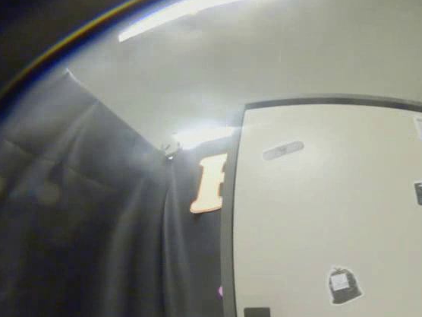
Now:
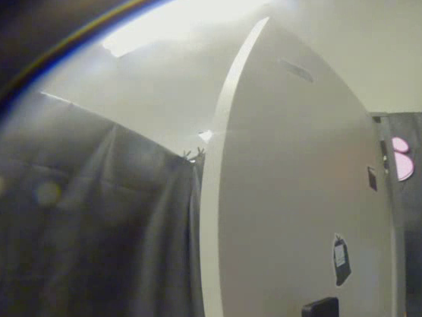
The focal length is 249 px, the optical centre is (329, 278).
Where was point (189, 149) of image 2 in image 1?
[168, 143]
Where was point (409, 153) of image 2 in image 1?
out of view
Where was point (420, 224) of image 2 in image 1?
out of view
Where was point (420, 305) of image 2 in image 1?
out of view
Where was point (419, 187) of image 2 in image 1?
out of view
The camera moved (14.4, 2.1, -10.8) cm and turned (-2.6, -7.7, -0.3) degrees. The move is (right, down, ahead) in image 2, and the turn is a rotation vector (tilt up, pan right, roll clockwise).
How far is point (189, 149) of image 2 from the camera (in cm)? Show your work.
Same point in image 1: (168, 143)
Lens distortion: too large to triangulate
Depth ~ 103.0 cm
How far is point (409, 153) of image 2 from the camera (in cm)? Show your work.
Same point in image 1: out of view, so can't triangulate
Depth ~ 78.0 cm
